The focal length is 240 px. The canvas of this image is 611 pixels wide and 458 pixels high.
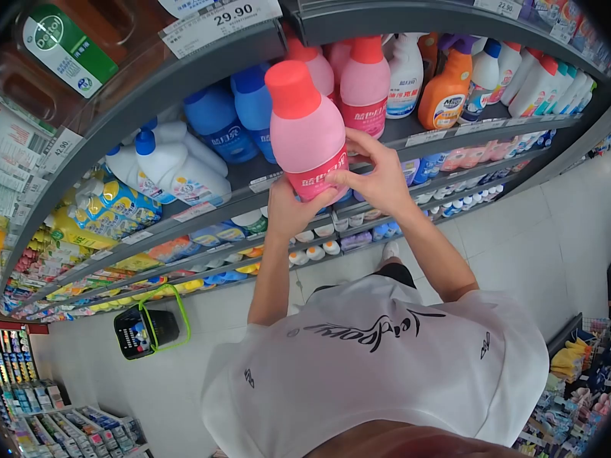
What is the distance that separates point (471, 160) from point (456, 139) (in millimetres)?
223

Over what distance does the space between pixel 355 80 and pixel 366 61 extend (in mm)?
38

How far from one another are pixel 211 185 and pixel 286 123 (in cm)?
26.6

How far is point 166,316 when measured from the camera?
5.617ft

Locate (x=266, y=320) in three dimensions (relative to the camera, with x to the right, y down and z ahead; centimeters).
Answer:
(-7.6, 18.2, 43.7)

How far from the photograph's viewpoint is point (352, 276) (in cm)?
143.6

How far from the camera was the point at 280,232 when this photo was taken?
35.4 centimetres

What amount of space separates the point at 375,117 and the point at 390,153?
13.6 cm

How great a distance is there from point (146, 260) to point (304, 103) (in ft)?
2.805

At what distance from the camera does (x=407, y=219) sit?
304 millimetres

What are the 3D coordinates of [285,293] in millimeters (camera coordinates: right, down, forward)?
(-40, 128, 451)

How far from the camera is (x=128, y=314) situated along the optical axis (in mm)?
1399

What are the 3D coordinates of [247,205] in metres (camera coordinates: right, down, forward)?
(-0.131, -0.053, 0.522)

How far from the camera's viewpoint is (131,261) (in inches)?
27.54

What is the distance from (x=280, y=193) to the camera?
1.090 ft

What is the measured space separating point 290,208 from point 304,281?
127.3 cm

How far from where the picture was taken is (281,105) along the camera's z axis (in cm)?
18.8

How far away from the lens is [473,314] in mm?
234

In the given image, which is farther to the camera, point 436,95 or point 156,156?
point 436,95
